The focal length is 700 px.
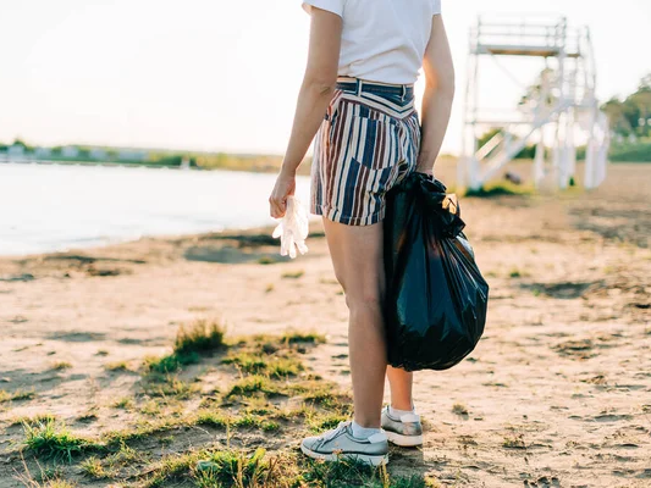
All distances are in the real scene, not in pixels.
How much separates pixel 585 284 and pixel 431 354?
4.90m

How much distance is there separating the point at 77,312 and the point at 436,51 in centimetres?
463

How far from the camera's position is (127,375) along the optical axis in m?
4.24

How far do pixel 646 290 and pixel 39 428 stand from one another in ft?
17.2

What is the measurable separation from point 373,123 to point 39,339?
3636 millimetres

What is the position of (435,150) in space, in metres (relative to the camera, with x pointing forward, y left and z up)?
(2.92, -0.46, 0.39)

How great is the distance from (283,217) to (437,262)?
0.65 meters

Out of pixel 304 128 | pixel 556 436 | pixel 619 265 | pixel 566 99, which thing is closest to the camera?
pixel 304 128

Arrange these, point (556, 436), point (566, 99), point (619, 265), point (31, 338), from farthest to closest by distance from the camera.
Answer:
point (566, 99), point (619, 265), point (31, 338), point (556, 436)

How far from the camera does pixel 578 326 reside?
5356 millimetres

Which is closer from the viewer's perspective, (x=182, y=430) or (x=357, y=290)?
(x=357, y=290)

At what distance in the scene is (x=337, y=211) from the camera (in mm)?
2601

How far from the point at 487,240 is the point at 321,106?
915 cm

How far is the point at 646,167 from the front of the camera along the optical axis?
38362 millimetres

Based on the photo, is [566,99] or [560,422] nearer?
[560,422]

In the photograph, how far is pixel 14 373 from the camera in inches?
164

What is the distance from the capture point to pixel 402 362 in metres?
2.70

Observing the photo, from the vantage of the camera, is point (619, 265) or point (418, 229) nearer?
point (418, 229)

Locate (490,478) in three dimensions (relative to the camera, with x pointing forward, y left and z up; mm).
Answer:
(2684, -631, -900)

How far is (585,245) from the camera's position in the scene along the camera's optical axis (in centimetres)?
1018

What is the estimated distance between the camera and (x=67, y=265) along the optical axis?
9433 mm

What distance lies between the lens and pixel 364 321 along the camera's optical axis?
269 cm

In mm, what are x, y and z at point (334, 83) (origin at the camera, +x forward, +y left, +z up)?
(2490, -30, 573)
